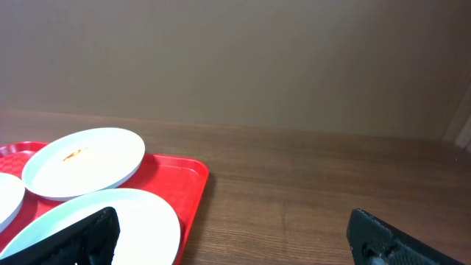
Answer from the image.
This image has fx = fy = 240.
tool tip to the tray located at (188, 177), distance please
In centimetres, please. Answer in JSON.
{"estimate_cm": 32.6}
